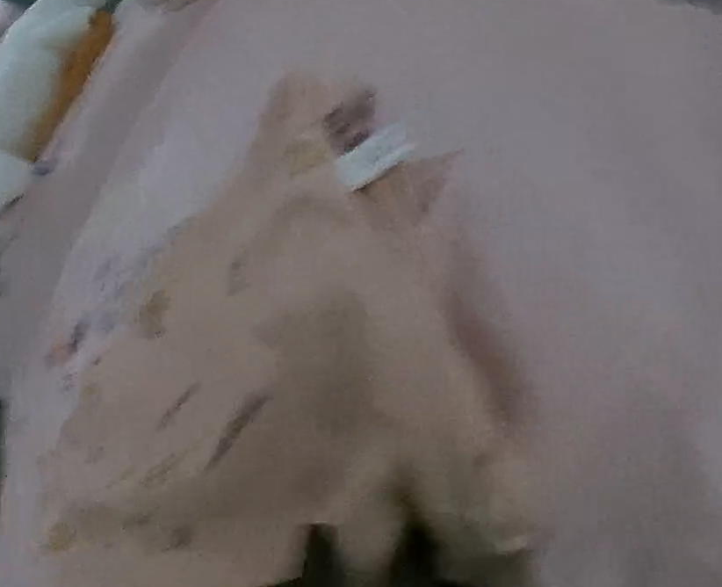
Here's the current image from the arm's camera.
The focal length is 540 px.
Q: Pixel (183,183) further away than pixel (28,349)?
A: No
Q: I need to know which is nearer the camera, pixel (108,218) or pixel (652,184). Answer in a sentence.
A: Pixel (652,184) is closer.
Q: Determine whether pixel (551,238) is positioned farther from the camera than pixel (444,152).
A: No
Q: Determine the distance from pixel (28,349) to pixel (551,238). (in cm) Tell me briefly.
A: Looks like 71.6 cm.
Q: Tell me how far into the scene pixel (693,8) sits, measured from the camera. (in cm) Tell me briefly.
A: 10.8 cm or so.
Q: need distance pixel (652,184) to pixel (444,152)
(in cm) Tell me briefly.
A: About 6.5 cm.
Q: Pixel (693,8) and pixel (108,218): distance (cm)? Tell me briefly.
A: About 47.1 cm.
